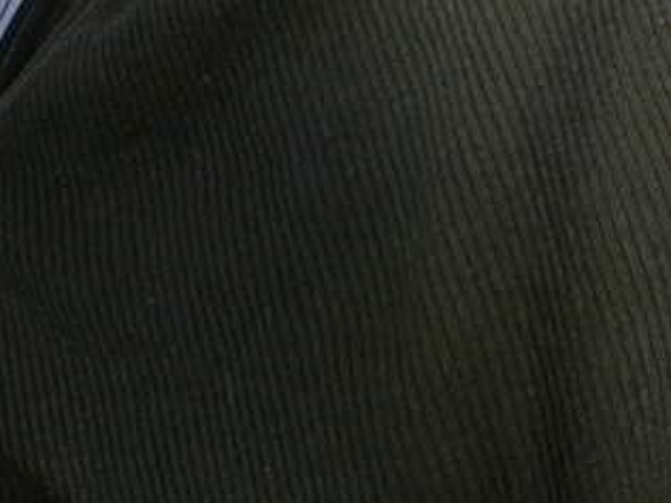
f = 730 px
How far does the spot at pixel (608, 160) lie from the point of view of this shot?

10.1 centimeters

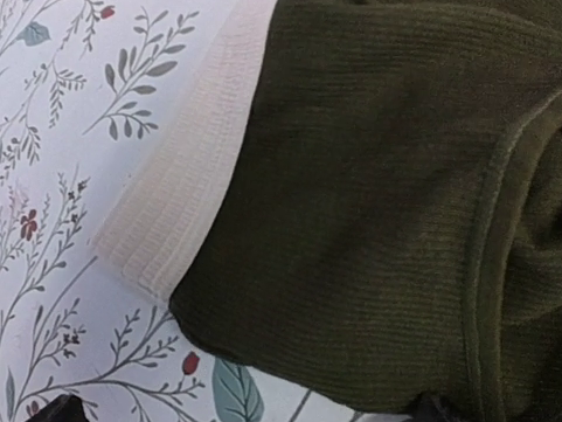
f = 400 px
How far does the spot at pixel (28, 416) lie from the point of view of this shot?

14.4 centimeters

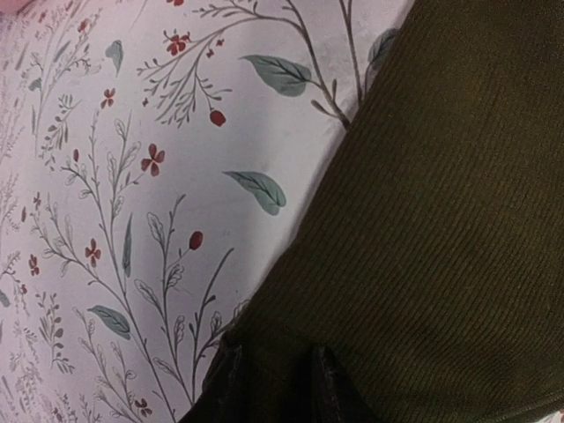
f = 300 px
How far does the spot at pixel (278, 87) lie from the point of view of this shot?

10.8 centimeters

